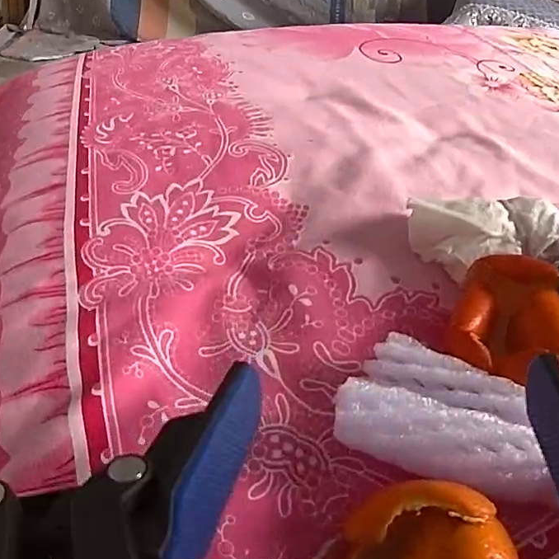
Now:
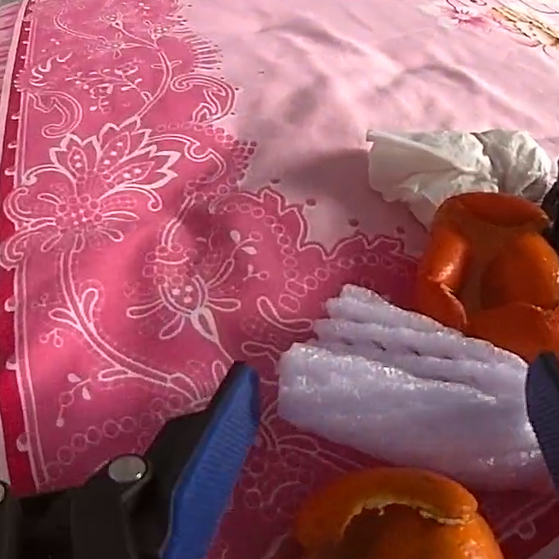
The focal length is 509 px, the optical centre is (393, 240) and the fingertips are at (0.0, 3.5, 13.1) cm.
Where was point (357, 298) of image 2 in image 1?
[399, 343]
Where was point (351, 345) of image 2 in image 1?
[395, 382]
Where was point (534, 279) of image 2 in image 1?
[550, 328]
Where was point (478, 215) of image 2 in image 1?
[503, 275]
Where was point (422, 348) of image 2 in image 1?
[454, 384]
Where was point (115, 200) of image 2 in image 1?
[184, 254]
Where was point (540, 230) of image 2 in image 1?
[556, 287]
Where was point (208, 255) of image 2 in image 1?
[269, 305]
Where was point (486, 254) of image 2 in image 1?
[509, 308]
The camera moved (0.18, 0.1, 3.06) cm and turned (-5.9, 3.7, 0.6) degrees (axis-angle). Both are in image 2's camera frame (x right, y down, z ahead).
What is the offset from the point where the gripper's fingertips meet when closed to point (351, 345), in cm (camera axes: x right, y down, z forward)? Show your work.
Match in image 1: (395, 382)
Lens distortion: too large to triangulate
Depth by eye ≈ 13.6 cm
Right of the camera = (x − centre x) × depth / focal length = (351 − 393) × 13.6 / 509 = -1.1 cm
Down from the camera = (y − centre y) × depth / focal length = (345 − 240) × 13.6 / 509 = 2.8 cm
Offset = (right, down, depth) − fingertips = (-1.1, 2.8, 13.6) − (0.0, 3.5, 13.1) = (-1.1, -0.7, 0.5) cm
Between the fingers? maybe
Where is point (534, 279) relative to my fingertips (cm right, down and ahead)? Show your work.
Match in image 1: (550, 328)
Lens distortion: too large to triangulate
Depth by eye ≈ 16.1 cm
Right of the camera = (x − centre x) × depth / focal length = (534 − 393) × 16.1 / 509 = 4.5 cm
Down from the camera = (y − centre y) × depth / focal length = (279 − 240) × 16.1 / 509 = 1.2 cm
Offset = (right, down, depth) − fingertips = (4.5, 1.2, 16.1) − (0.0, 3.5, 13.1) = (4.5, -2.3, 3.0) cm
Between the fingers? no
